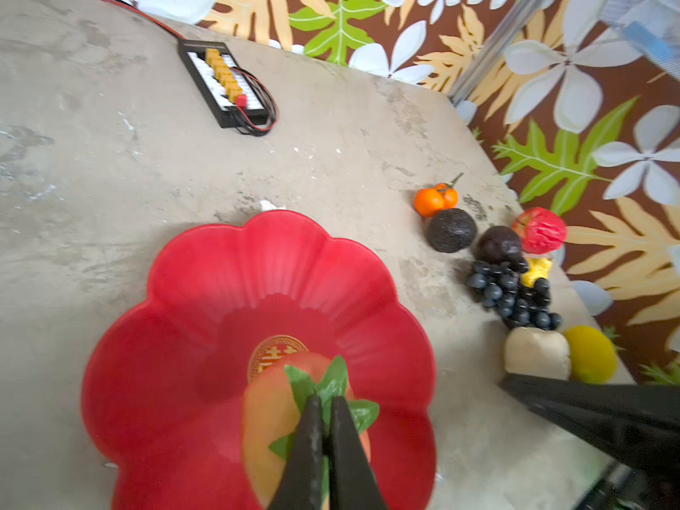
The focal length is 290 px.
Work out how far the surface at <632, 234> is from the camera's viewpoint.
1) 829 millimetres
2) 542 millimetres
2
how far away is the surface at <621, 51> from the surface at <173, 39>
1) 95 millimetres
2) 751 millimetres
3) 189 millimetres
4) 377 millimetres
2
From where this photo was taken, how far away is the surface at <621, 51>?
1) 307 millimetres
2) 929 millimetres
3) 1617 millimetres
4) 534 millimetres
4
depth of the surface at <616, 139>
1) 269 millimetres
2) 549 millimetres
2
